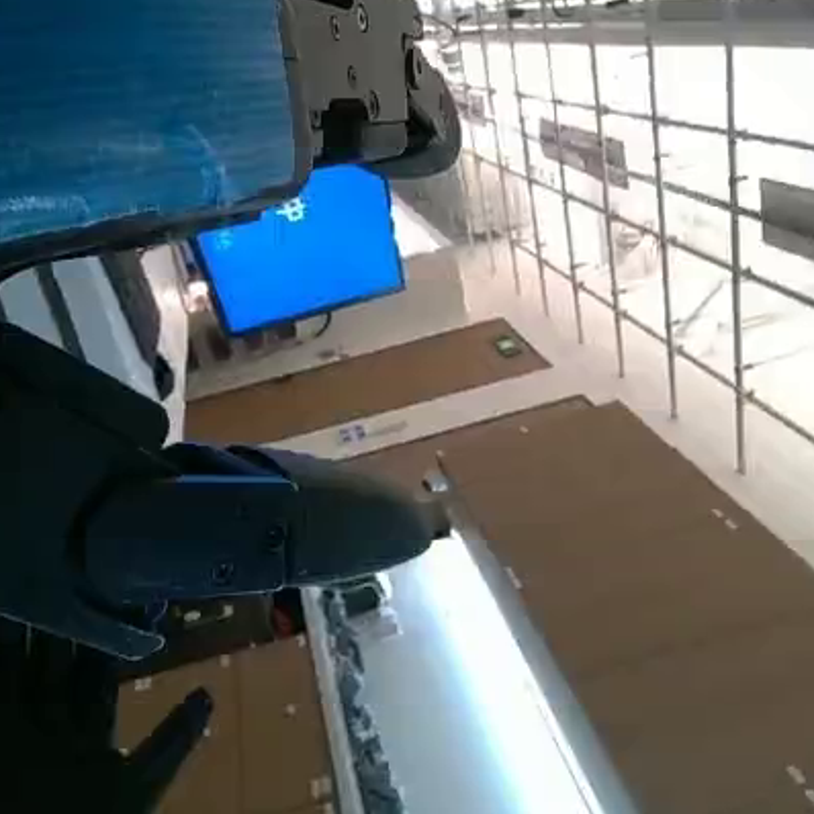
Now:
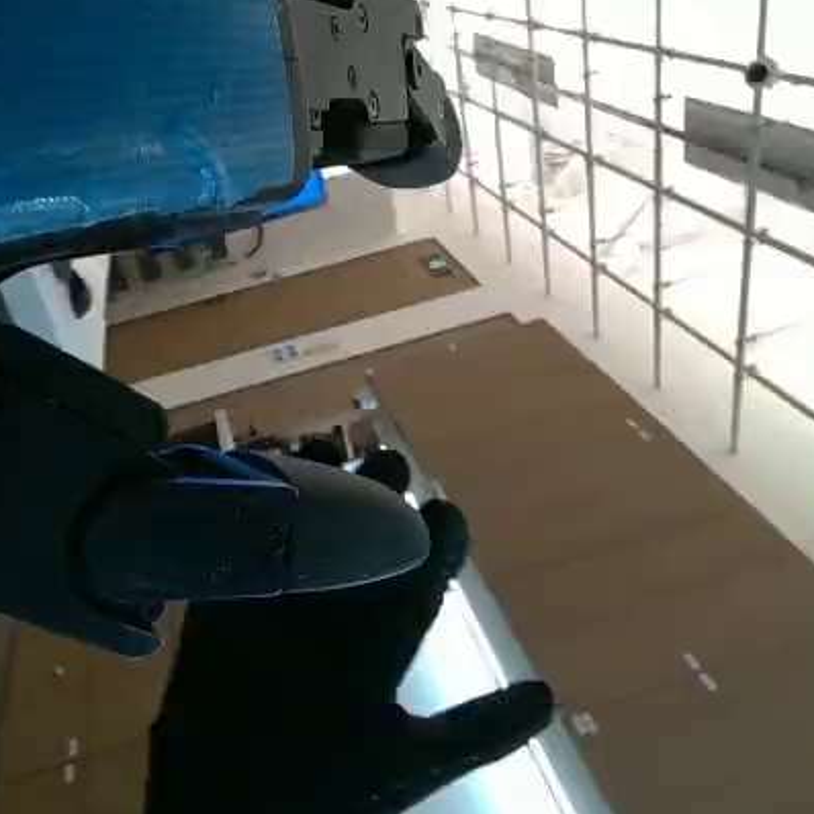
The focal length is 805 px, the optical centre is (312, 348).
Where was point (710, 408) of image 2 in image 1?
[801, 496]
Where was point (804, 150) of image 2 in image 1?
out of view
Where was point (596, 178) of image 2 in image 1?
[669, 259]
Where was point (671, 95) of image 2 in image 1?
[747, 176]
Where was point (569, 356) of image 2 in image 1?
[646, 440]
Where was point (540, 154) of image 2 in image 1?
[611, 235]
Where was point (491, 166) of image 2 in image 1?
[560, 247]
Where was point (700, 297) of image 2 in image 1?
[785, 380]
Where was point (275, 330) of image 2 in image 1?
[343, 410]
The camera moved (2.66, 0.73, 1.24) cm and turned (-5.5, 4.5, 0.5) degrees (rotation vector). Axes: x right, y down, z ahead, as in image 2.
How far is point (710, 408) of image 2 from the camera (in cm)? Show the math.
In image 1: (801, 496)
Lens distortion: small
Corrected for the turn = (801, 496) rotated by (5.5, -4.5, -0.5) degrees = (714, 409)
Shift in x = 714 − 710 = 4 px, too small to triangulate
Estimated depth ≈ 323.7 cm
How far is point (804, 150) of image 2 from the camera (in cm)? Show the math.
In image 1: out of view, so can't triangulate
Estimated depth ≈ 268.2 cm
